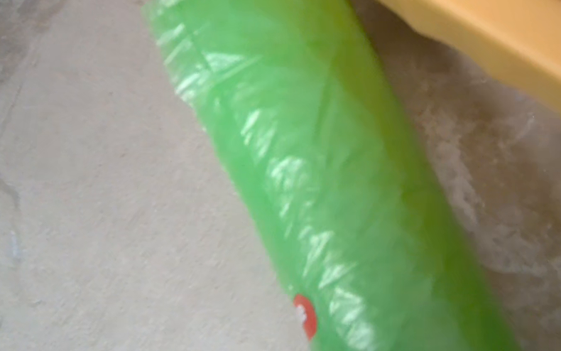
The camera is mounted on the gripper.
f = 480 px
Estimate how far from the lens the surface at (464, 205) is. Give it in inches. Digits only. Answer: 5.0
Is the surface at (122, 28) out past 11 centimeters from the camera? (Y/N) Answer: Y
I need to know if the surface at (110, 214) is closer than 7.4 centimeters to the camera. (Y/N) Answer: N
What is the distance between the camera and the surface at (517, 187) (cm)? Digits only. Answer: 12.0
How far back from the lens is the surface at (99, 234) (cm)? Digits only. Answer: 17.6
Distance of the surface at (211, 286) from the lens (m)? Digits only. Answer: 0.156
